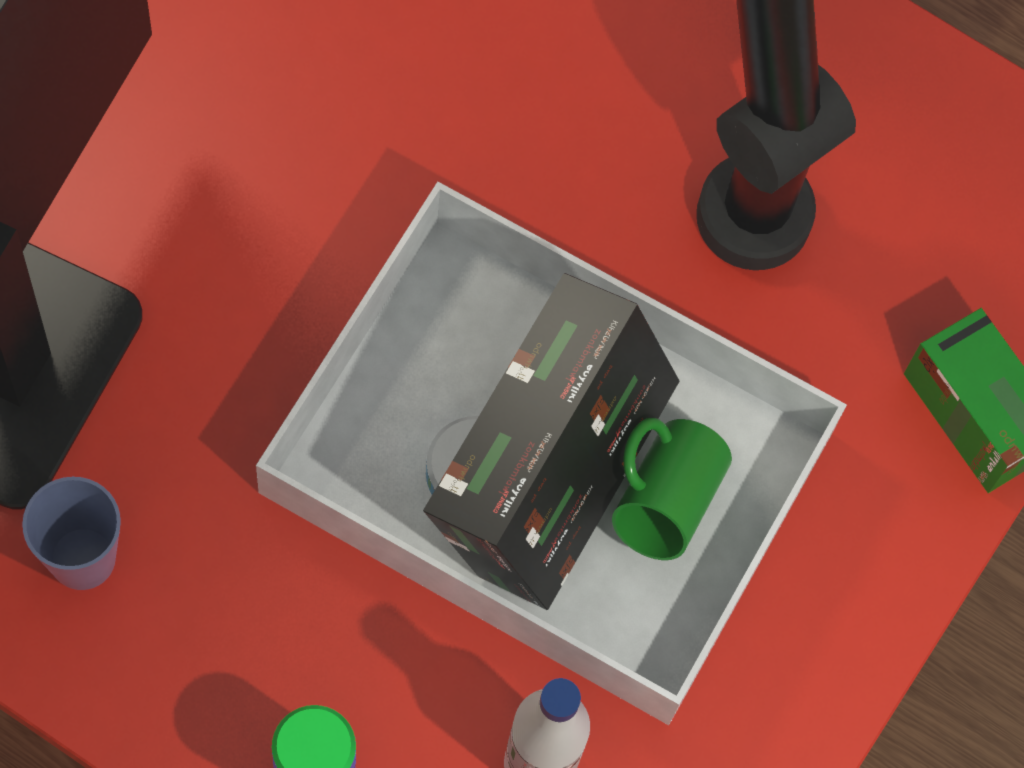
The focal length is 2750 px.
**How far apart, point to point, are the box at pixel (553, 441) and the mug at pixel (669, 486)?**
0.14 metres

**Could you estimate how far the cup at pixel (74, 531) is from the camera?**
2.32 metres

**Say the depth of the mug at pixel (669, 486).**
2.28 metres

